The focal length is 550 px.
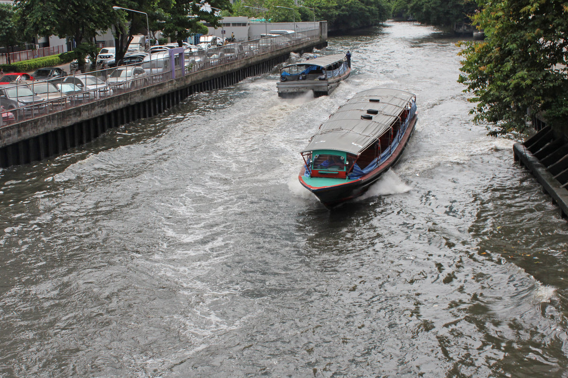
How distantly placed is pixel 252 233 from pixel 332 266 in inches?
120

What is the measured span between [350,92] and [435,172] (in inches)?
755

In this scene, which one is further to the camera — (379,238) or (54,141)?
(54,141)

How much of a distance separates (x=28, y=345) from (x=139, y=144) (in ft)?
53.5

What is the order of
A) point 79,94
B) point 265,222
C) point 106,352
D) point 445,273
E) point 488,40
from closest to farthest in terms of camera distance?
point 106,352 < point 445,273 < point 265,222 < point 488,40 < point 79,94

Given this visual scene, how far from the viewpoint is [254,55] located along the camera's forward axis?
5197cm

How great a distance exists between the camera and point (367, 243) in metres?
16.3

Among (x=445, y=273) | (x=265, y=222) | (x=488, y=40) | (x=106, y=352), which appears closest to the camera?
(x=106, y=352)

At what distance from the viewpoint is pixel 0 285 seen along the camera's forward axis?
13.9m

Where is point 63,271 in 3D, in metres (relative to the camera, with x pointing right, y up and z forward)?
(-5.84, -2.18, 14.62)

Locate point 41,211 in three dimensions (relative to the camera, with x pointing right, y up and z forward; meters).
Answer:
(-8.12, -0.75, 18.52)

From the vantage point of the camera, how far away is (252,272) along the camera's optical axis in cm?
1455

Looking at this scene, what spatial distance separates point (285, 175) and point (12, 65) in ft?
99.6

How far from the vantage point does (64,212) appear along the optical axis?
18453mm

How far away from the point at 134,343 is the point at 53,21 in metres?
27.8

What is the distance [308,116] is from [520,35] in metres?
15.1

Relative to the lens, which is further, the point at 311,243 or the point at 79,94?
the point at 79,94

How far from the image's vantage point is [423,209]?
734 inches

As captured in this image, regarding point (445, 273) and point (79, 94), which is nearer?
point (445, 273)

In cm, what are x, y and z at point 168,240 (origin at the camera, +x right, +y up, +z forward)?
(-341, -153, 1636)

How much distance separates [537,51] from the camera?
63.3 ft

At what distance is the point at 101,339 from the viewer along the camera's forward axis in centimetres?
1193

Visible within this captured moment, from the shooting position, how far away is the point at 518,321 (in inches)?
479
